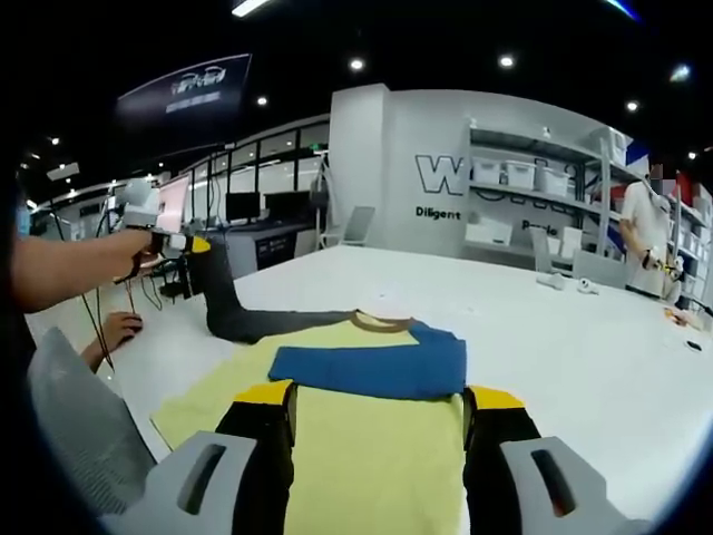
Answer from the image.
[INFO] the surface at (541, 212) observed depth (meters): 2.09
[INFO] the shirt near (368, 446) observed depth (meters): 0.20
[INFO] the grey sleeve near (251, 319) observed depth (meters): 0.45
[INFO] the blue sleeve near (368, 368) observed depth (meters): 0.33
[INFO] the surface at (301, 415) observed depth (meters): 0.24
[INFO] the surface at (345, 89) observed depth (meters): 2.28
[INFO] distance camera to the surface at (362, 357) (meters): 0.36
